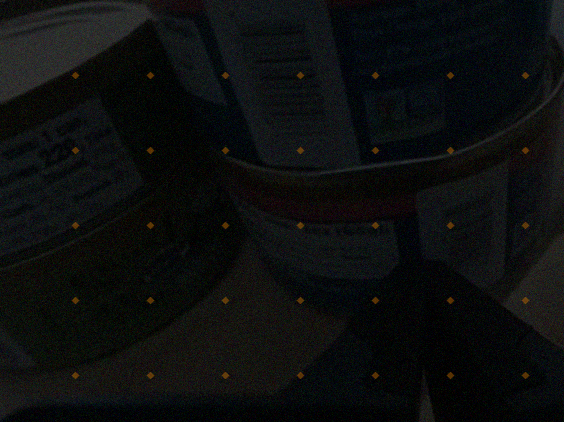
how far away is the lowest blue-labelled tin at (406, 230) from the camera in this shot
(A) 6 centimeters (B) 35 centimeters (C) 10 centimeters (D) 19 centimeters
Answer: C
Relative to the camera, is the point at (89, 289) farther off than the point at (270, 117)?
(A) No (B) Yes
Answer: B
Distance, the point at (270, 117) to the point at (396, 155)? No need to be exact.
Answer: 2 centimeters
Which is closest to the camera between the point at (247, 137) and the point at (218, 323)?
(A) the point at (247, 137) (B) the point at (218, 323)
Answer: A
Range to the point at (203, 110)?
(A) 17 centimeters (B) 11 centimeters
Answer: B
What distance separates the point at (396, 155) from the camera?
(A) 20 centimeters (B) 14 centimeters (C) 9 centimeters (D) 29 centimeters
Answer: C
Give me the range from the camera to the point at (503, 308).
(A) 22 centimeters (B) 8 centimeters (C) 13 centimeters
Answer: B
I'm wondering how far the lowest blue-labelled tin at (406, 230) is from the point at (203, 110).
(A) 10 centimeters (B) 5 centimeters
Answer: B
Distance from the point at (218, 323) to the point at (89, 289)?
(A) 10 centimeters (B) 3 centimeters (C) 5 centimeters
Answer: B
